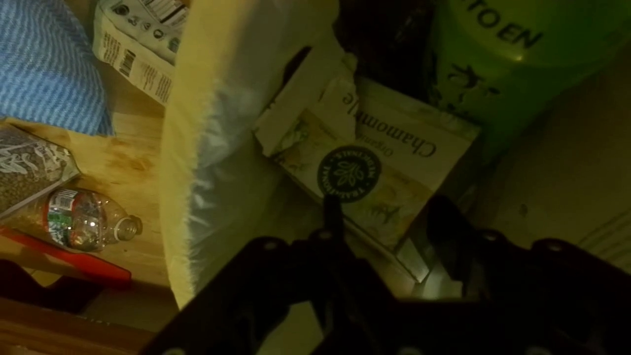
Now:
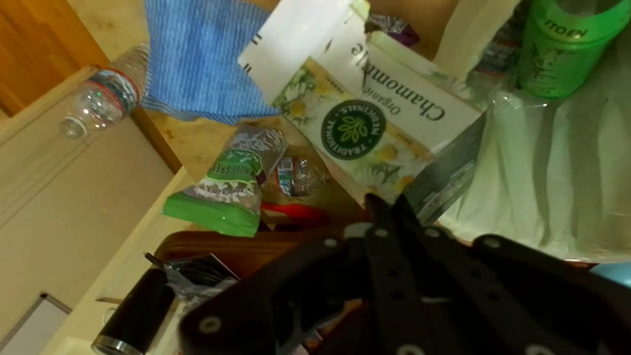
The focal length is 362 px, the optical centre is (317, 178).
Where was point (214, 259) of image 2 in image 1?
out of view
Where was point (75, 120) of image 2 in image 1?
out of view
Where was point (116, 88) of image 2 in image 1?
out of view
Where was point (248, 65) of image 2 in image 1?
moved
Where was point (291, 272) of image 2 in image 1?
on the gripper
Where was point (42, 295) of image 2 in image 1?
out of view
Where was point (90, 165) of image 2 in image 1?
out of view
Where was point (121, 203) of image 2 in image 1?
out of view
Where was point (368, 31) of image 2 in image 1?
moved
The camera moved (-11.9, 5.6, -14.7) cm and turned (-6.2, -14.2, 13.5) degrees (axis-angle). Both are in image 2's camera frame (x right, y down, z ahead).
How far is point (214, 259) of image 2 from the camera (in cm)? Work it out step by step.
Same point in image 1: out of view, so can't triangulate
Depth by eye ≈ 65.8 cm
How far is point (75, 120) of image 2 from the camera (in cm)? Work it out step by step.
Same point in image 1: out of view, so can't triangulate
Depth by eye ≈ 45.2 cm
